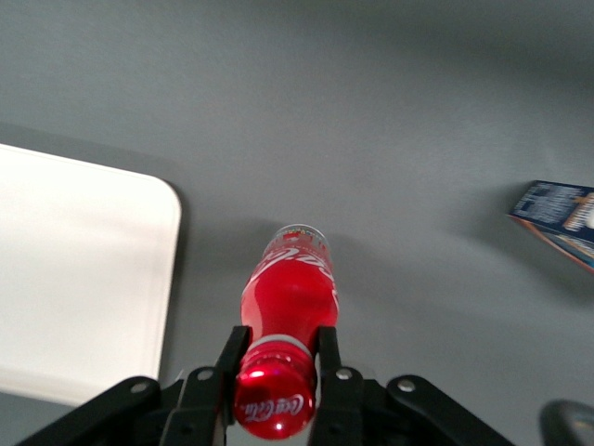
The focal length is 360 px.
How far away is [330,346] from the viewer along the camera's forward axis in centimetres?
12.9

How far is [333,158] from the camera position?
34.9 centimetres

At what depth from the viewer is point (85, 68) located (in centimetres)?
33.7

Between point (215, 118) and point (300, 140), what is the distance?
8.4 centimetres

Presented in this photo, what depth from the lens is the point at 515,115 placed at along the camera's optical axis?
337 millimetres

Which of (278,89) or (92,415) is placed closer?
(92,415)

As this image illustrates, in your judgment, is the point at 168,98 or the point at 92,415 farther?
the point at 168,98

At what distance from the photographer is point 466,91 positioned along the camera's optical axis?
334 mm

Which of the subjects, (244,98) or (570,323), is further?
(570,323)

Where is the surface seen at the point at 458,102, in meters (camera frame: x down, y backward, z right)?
(-0.114, -0.336, 0.149)

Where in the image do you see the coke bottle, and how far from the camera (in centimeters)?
(288, 302), 16.1 centimeters

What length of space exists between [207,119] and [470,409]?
420mm

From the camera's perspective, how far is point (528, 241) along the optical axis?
360 mm

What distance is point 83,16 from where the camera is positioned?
12.94 inches

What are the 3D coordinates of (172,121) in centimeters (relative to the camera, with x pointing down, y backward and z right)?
(-9.9, -34.5, -12.5)

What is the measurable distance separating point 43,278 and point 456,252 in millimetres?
434

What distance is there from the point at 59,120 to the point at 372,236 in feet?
1.082

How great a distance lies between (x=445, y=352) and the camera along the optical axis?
0.385 m
